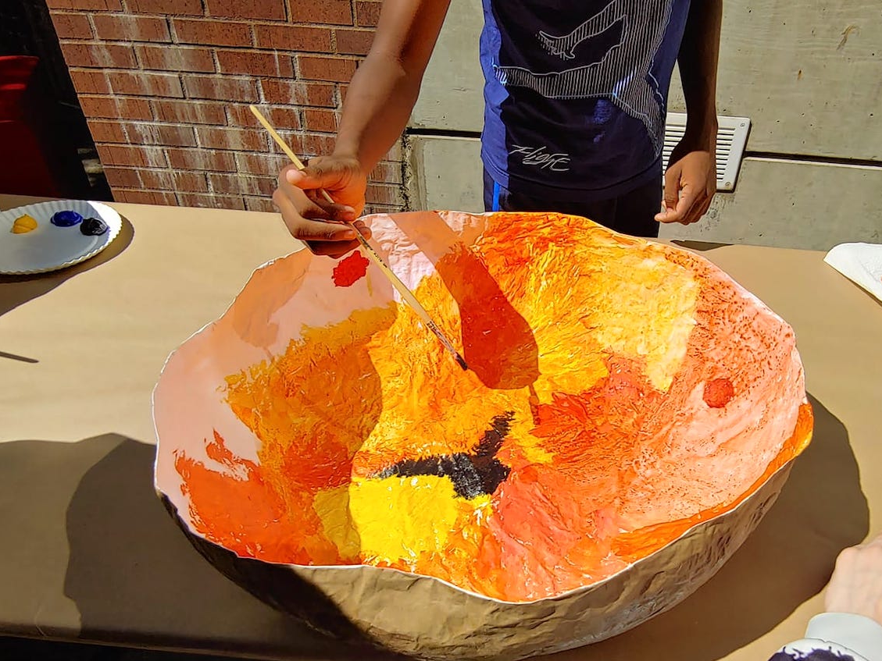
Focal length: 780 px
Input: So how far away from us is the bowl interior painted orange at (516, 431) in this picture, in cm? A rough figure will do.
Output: about 97 centimetres
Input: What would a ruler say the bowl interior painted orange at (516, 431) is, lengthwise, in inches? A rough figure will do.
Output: about 29 inches
